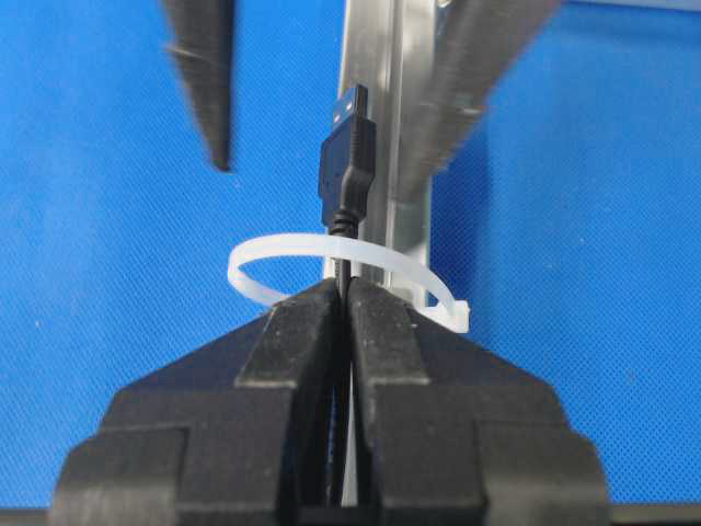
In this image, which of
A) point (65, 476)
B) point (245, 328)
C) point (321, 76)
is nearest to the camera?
point (65, 476)

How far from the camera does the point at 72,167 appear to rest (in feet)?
0.780

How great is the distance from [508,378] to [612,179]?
0.155 meters

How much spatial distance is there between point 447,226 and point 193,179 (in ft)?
0.277

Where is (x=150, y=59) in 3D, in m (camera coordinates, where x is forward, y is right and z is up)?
(0.254, -0.070, 0.076)

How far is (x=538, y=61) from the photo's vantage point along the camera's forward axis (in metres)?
0.250

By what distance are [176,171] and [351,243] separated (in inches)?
4.64

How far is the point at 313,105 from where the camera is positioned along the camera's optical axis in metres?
0.245

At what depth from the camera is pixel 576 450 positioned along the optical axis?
3.11 inches

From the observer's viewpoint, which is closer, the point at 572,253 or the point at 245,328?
the point at 245,328

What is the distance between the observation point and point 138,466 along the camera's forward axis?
0.261 feet

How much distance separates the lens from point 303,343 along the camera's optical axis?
116 millimetres

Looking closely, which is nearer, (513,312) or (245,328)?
(245,328)

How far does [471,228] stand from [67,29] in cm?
16.5

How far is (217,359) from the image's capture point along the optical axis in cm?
10.6

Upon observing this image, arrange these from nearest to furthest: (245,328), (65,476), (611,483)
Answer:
(65,476)
(245,328)
(611,483)

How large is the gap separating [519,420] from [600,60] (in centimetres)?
20.0

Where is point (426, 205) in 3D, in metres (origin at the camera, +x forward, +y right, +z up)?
(0.207, 0.023, 0.020)

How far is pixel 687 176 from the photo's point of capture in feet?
0.756

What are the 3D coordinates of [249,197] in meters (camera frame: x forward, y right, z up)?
(0.231, -0.031, 0.024)

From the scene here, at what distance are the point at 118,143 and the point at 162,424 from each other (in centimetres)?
17.7

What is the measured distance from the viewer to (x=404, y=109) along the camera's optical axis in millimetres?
222

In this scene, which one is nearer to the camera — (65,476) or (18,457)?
(65,476)
